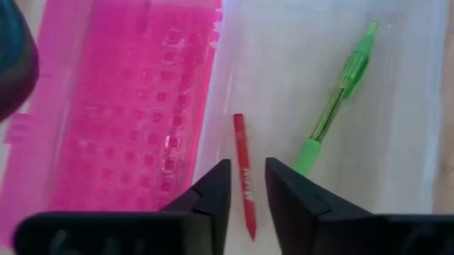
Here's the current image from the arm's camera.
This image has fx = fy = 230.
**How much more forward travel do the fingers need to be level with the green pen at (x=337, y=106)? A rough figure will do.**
Roughly 0.06 metres ahead of the tips.

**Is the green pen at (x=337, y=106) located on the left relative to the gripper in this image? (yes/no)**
No

